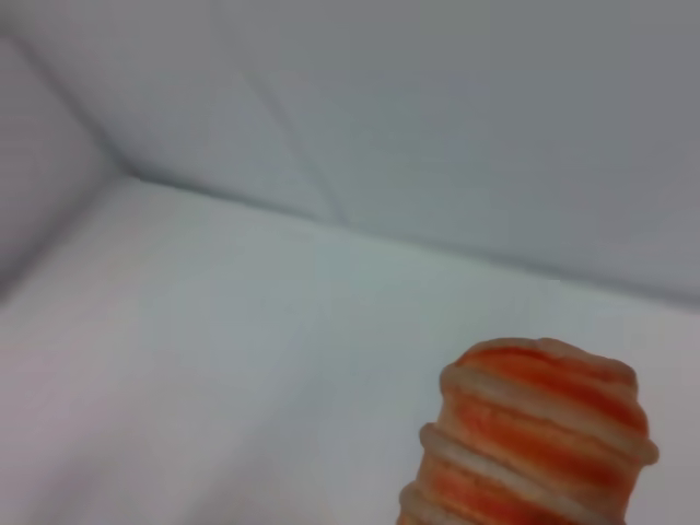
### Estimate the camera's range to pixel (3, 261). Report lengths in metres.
0.761

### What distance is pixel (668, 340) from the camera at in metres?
0.401

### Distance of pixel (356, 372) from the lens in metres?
0.485

